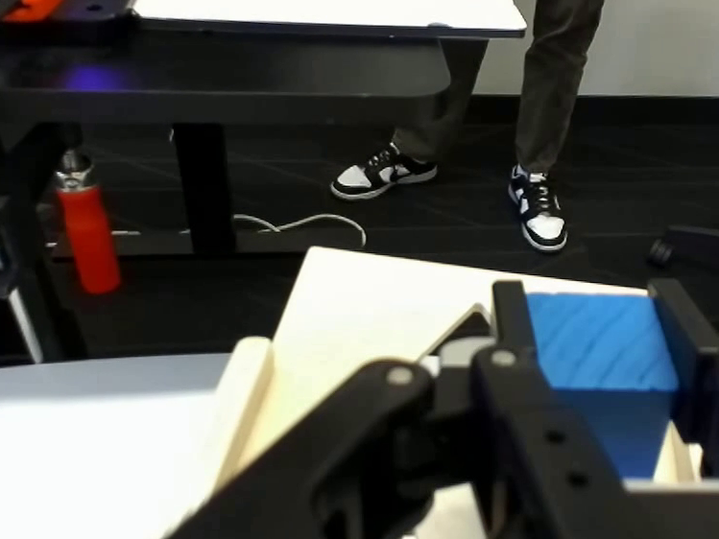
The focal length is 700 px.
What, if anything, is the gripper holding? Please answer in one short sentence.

The gripper is holding a blue block.

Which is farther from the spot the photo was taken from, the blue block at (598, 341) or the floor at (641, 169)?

The floor.

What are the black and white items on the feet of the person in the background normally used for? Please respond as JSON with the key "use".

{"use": "protecting and covering the feet while walking"}

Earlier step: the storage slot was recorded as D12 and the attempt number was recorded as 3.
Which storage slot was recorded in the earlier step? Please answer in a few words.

Slot D12

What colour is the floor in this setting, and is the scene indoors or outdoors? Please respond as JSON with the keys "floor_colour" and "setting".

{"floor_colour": "black", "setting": "indoors"}

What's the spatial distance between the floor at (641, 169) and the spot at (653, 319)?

6.4ft.

